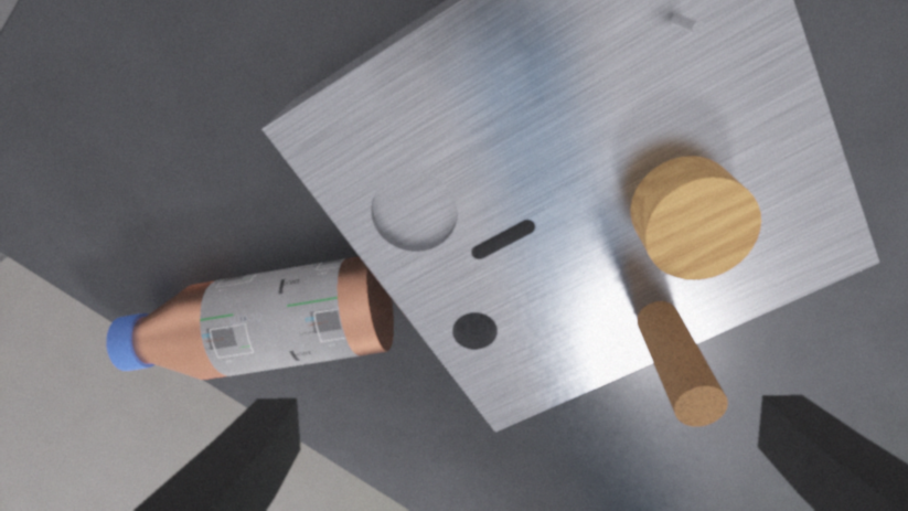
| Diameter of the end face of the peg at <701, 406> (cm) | 2.1cm |
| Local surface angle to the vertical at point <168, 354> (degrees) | 65 degrees |
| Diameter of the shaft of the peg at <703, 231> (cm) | 4.6cm |
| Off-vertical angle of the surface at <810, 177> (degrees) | 90 degrees |
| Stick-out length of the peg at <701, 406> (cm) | 6.1cm |
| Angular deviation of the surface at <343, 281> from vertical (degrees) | 28 degrees |
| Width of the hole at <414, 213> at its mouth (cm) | 3.9cm |
